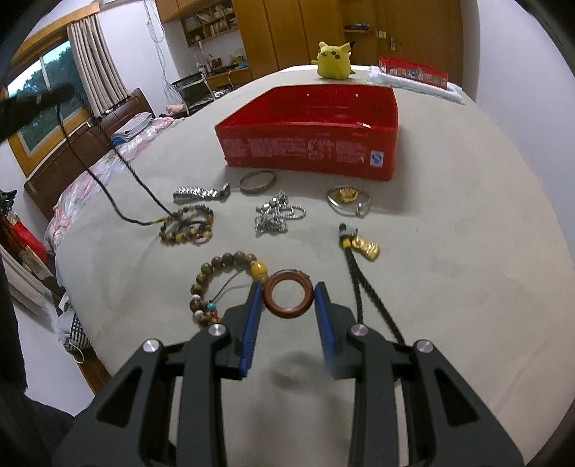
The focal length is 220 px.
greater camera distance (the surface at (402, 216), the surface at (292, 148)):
surface at (292, 148)
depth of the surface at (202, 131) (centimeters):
47.6
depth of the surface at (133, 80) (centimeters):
169.4
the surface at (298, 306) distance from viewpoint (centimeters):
11.6
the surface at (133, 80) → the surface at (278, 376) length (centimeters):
321.1
